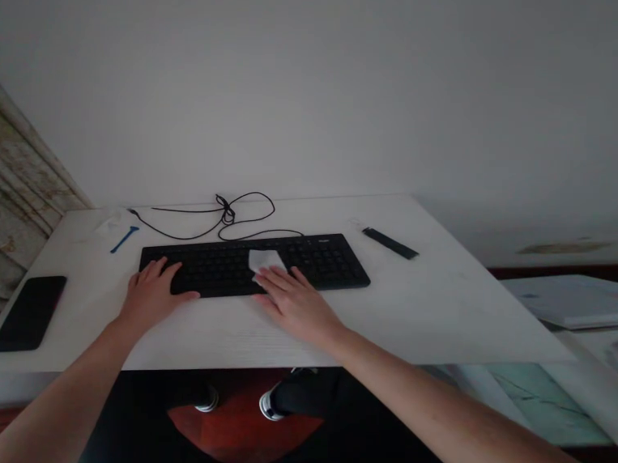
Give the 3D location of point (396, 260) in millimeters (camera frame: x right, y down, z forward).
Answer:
(150, 69, 577)

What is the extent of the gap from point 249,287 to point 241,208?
249 mm

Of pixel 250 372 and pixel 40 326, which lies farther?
pixel 250 372

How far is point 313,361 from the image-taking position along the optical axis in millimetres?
384

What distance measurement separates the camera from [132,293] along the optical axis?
1.133 ft

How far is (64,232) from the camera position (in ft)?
1.414

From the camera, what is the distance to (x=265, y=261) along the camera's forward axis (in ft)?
1.585

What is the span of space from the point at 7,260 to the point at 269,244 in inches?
20.18

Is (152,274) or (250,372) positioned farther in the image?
(250,372)

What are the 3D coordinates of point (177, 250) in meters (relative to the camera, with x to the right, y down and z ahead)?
(-0.254, 0.055, 0.459)

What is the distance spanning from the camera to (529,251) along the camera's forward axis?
3.886 feet

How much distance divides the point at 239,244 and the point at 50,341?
394mm

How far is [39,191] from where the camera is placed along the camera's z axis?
36.9 centimetres

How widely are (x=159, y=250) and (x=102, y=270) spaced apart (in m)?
0.126

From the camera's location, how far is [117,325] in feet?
0.921

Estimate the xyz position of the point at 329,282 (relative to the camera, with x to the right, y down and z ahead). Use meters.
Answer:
(0.029, 0.120, 0.503)

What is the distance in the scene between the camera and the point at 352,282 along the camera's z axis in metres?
0.515

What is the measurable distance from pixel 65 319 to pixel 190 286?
228 mm

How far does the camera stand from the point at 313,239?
0.561 meters

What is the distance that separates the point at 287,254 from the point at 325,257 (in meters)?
0.072
